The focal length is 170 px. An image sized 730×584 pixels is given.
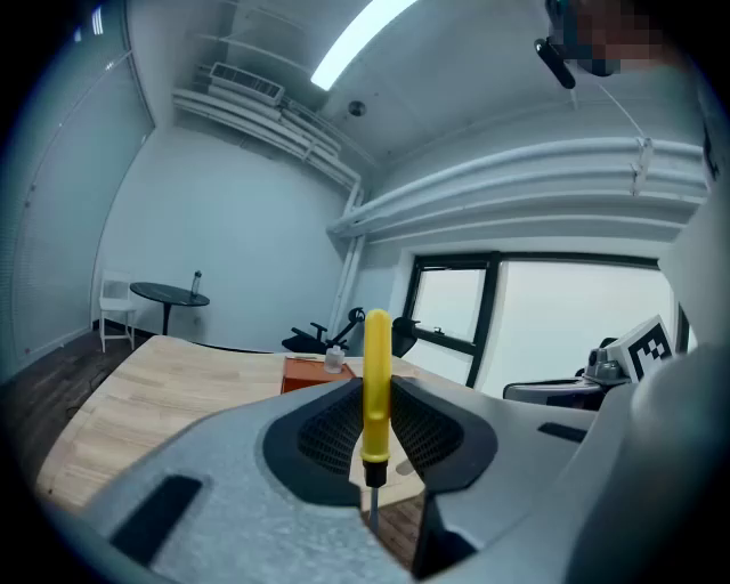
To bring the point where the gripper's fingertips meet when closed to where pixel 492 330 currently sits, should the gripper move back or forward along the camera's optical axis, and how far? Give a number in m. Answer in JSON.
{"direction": "forward", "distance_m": 1.150}

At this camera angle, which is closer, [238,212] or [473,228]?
[473,228]

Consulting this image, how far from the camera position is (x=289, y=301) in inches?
86.08

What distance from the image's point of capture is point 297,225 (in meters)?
2.151

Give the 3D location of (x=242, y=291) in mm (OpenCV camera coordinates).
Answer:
(-1533, -7, 1807)

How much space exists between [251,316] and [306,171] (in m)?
2.144

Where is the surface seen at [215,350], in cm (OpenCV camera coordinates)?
(-62.5, 23.8, 54.0)

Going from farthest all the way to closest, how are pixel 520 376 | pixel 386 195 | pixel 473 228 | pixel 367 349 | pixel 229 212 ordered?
pixel 229 212
pixel 386 195
pixel 473 228
pixel 520 376
pixel 367 349

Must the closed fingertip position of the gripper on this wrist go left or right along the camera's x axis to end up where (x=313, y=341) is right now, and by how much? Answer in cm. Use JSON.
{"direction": "left", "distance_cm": 61.1}

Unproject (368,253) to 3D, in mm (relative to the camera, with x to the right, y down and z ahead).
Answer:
(-8, -541, 2396)

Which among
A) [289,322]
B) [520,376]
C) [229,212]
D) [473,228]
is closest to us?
[520,376]

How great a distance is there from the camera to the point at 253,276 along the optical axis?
187.7 centimetres

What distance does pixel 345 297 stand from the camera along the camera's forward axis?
7.174ft

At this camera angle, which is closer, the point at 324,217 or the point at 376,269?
the point at 376,269

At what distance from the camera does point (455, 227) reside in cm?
144.5

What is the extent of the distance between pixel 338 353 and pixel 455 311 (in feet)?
4.515

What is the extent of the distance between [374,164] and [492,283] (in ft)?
7.270

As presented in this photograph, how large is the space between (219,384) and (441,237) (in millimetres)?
1810

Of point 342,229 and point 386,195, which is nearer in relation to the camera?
point 386,195

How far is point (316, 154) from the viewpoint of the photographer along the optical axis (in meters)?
1.848

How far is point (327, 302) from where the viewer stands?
2.543 metres

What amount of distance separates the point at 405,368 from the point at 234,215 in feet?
7.817

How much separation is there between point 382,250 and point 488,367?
5.692ft

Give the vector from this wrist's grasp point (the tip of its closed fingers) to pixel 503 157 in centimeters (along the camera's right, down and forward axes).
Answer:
(75.7, -82.1, 57.4)

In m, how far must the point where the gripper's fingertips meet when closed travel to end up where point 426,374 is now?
1.001

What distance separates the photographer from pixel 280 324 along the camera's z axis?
6.983 ft

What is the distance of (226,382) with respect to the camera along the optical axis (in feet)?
1.287
